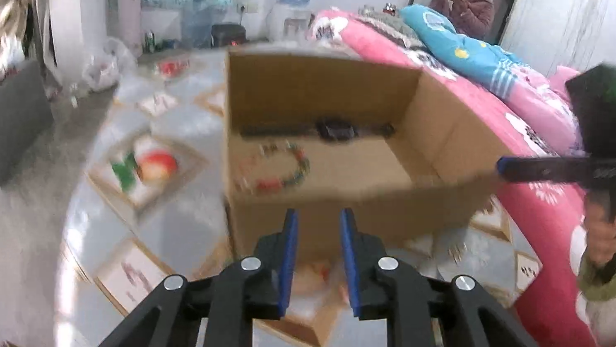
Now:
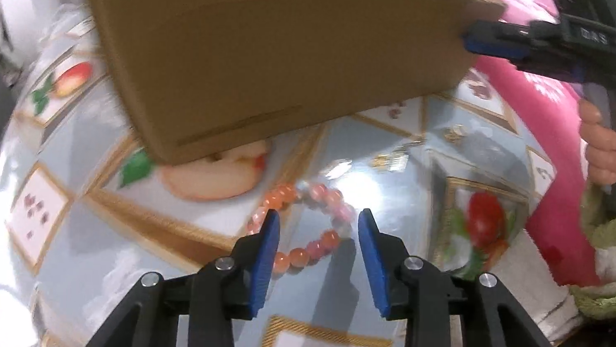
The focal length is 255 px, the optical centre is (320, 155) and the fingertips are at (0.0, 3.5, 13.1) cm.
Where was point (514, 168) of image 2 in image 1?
[500, 271]
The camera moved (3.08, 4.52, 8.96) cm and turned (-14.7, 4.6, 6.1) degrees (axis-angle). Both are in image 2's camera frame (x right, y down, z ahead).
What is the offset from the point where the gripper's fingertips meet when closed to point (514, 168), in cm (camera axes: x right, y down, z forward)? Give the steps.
Same point in image 1: (500, 271)
Lens distortion: too large to triangulate
Depth ≈ 19.9 cm
Right of the camera ≈ 19.4 cm
Down from the camera ≈ 1.3 cm
From the fingertips = (right, down, depth) − fingertips = (19.4, 1.3, 19.9) − (0.0, 3.5, 13.1) = (19.4, -2.2, 6.8) cm
Between the fingers? no
